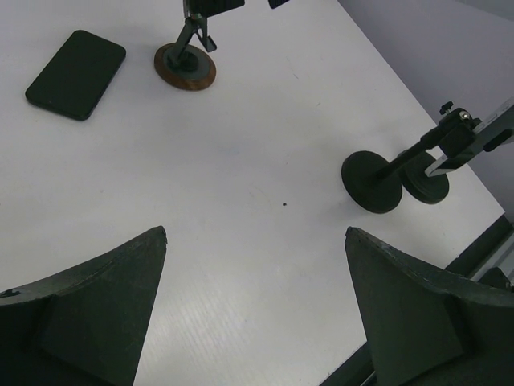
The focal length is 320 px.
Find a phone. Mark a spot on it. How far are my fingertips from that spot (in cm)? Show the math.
Where the fingertips would meet: pixel (255, 234), depth ≈ 14.9 cm
Phone: pixel (68, 88), depth ≈ 38.9 cm
Forward = object depth - fingertip depth = 38.9 - 14.9 = 24.0 cm
Right of the fingertips ≈ -23.6 cm
Down from the fingertips ≈ -15.3 cm
Total distance = √(forward² + right² + down²) = √(24.0² + (-23.6)² + (-15.3)²) = 37.0 cm
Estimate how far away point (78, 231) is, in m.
0.329
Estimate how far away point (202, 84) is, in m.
0.480
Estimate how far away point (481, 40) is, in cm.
62.6
